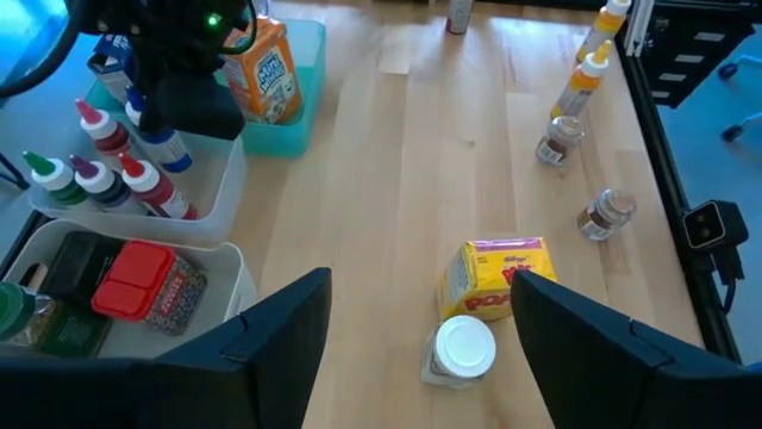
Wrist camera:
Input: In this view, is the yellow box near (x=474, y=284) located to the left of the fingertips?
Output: no
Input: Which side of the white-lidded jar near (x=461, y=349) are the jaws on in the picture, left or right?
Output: left
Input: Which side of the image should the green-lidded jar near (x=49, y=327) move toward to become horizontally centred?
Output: right
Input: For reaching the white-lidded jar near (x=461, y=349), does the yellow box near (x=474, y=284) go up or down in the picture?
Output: down
